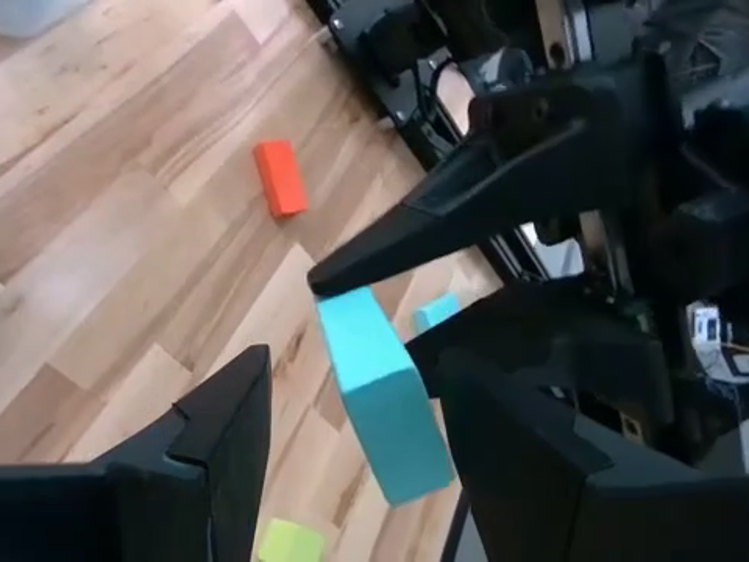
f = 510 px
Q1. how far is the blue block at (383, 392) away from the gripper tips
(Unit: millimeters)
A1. Approximately 14 mm.

